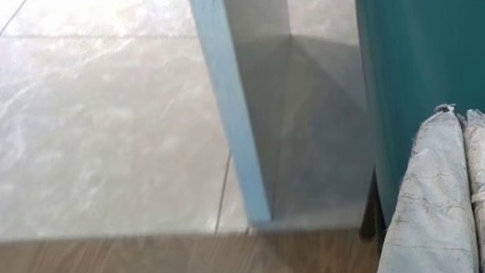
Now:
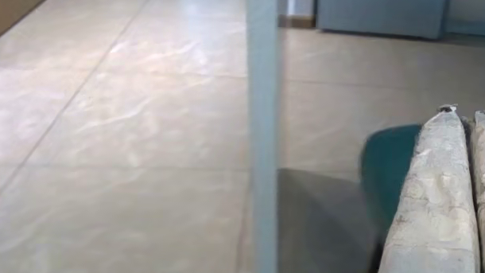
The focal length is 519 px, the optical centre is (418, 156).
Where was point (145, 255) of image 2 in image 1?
[129, 134]
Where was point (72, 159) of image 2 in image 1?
[54, 28]
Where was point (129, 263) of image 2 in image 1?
[111, 143]
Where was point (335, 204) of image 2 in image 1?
[347, 75]
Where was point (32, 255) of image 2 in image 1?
[7, 135]
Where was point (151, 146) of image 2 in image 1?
[140, 12]
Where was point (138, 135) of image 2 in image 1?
[127, 0]
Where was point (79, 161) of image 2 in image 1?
[61, 31]
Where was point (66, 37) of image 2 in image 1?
out of view
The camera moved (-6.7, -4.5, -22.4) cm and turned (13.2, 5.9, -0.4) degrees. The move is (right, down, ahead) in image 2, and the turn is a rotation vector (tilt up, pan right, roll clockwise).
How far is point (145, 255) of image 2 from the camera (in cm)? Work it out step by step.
Same point in image 1: (129, 134)
Lens distortion: small
Corrected for the turn = (129, 134) rotated by (-13.2, -5.9, 0.4) degrees = (48, 255)
Parallax in x = 48 - 145 = -97 px
Pixels from centre = 48 - 418 = -370 px
Depth = (focal length * move right - pixels from centre * move ahead) / parallax = (519 * (-6.7) - (-370) * (-22.4)) / (-97) = (-3477.3 - 8288) / (-97) = -11765.3 / (-97) = 121.3 cm
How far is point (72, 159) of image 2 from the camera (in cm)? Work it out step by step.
Same point in image 1: (54, 28)
Lens distortion: too large to triangulate
Depth by eye ~ 145.4 cm
